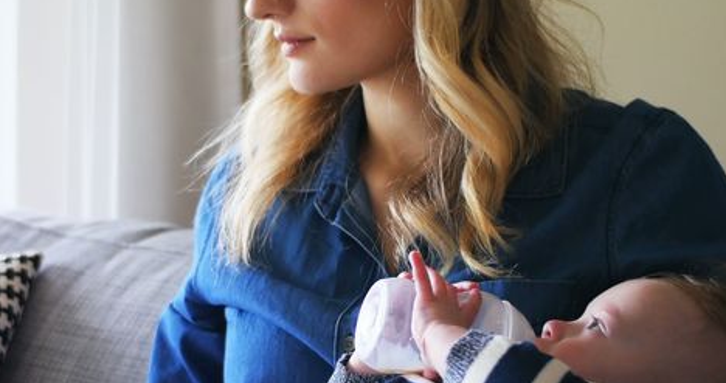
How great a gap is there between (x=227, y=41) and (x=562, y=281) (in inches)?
41.9

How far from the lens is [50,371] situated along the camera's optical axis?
178 cm

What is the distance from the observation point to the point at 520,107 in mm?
1495

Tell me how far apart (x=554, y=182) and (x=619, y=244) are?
0.30ft

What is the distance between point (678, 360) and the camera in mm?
1295

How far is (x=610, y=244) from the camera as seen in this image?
4.63 ft

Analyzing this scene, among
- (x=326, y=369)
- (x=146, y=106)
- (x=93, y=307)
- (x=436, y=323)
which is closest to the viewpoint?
(x=436, y=323)

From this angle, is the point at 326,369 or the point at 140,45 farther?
the point at 140,45

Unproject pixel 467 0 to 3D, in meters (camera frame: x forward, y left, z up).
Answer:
(1.51, -0.10, 0.19)

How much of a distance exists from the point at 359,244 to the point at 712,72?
2.27 feet

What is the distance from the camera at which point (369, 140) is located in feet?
5.32

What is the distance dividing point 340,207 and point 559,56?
0.28m

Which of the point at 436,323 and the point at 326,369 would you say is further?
the point at 326,369

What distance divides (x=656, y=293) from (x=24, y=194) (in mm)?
1392

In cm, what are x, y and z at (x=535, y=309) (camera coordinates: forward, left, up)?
(140, -16, -11)

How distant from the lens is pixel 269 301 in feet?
4.92

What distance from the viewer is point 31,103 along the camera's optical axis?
7.98 ft

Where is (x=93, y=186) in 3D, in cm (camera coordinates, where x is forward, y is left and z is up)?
(237, 43, 1)

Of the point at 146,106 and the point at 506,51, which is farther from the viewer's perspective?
the point at 146,106

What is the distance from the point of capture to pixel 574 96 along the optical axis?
1.54 m

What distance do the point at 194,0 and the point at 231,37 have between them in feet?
0.27

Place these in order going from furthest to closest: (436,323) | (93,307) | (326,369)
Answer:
(93,307), (326,369), (436,323)

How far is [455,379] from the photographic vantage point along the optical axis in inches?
46.3
